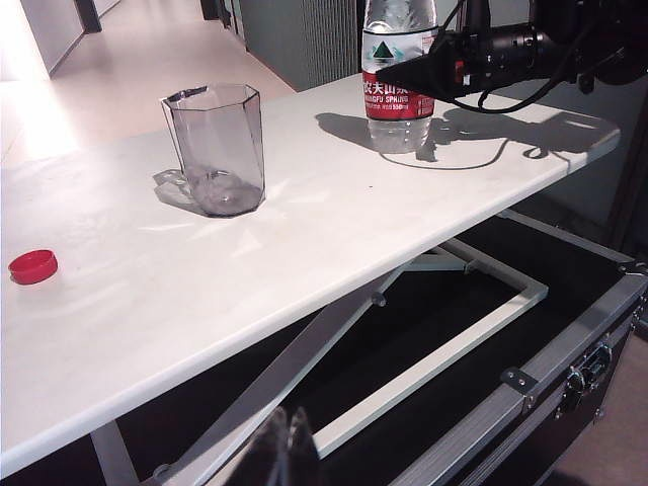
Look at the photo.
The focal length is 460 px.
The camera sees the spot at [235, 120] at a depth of 38 centimeters.
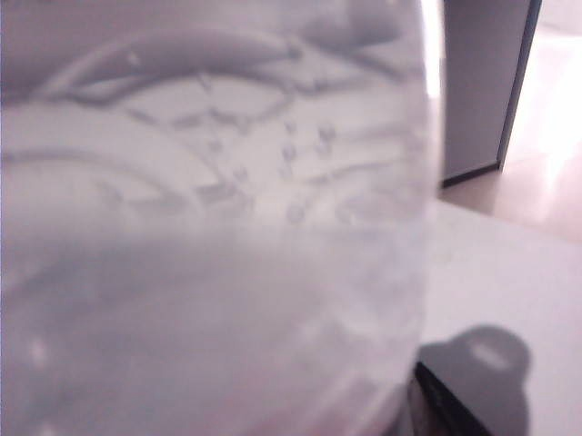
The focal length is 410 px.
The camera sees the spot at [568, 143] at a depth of 253 centimeters.
